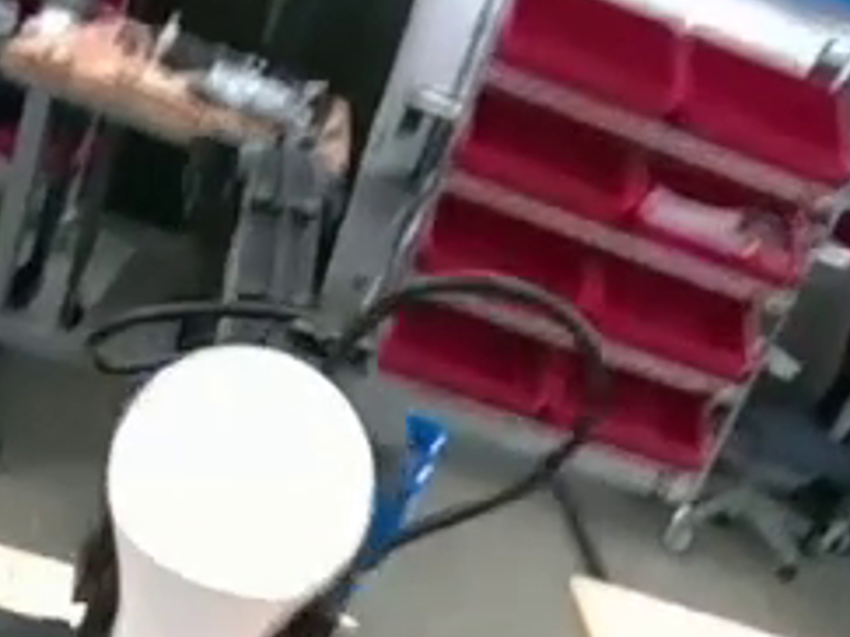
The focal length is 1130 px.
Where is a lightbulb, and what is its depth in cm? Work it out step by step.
Pixel: (236, 446)
Edges: (113, 530), (365, 530)
Size in the image = 365 - 113 = 252 px
Physical size ~ 5.5 cm
Distance = focal length * physical size / size in the image = 1130 * 5.5 / 252 = 24.7 cm
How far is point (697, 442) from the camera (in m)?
3.566
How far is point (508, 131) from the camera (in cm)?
335.1
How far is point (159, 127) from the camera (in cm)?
231.4
